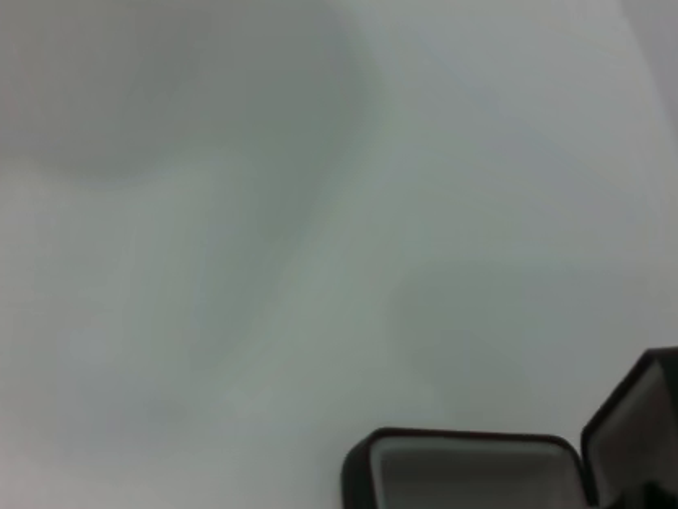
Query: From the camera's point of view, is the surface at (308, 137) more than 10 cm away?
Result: yep
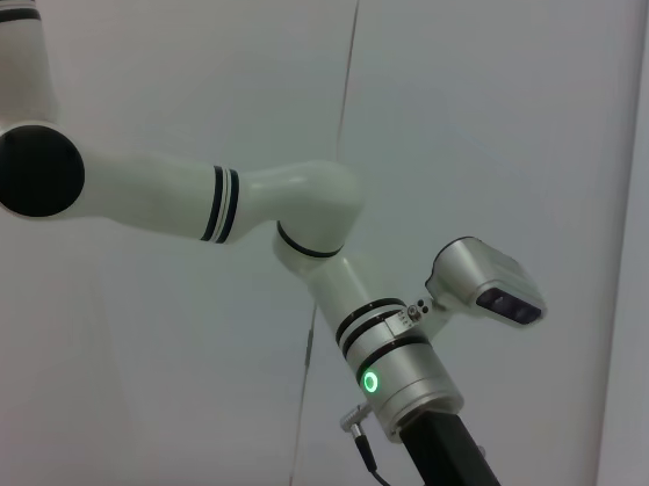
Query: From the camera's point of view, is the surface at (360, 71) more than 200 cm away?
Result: nope
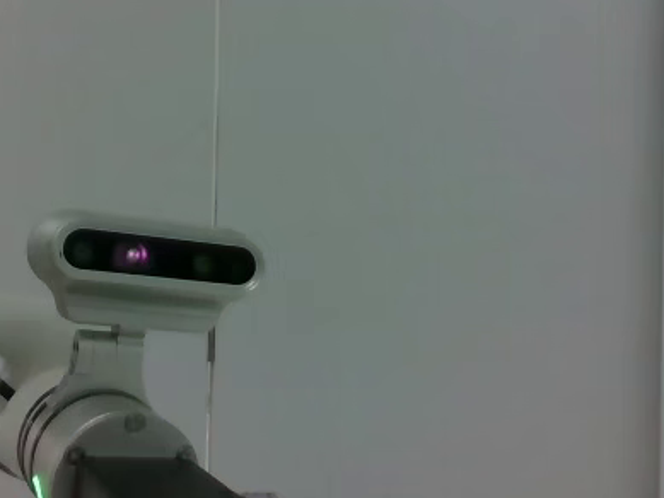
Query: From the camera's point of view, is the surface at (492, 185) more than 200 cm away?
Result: nope
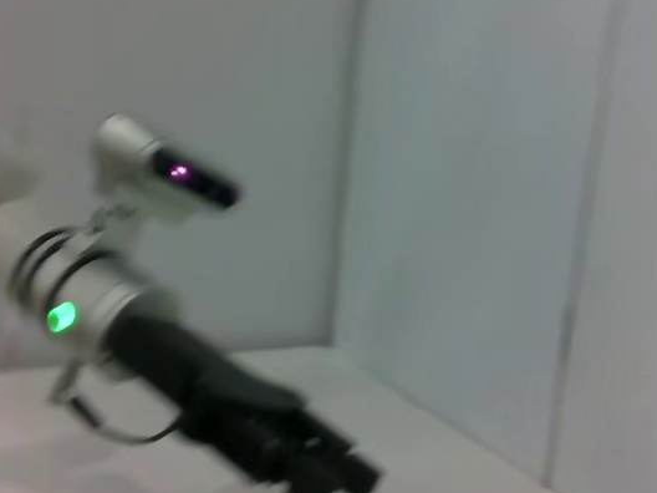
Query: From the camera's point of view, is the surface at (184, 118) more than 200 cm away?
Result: nope
